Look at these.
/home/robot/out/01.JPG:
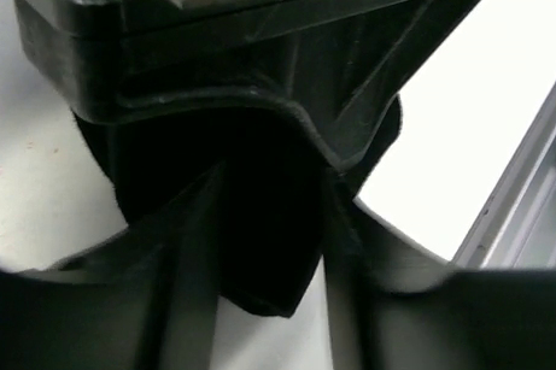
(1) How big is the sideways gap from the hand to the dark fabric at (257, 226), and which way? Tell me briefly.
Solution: 0.005 m to the left or so.
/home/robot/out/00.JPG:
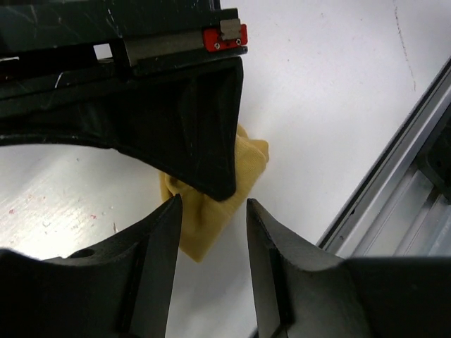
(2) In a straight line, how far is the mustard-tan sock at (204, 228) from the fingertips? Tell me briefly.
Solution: 0.026 m in a straight line.
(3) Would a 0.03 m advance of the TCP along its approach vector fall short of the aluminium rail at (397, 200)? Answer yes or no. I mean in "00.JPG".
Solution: yes
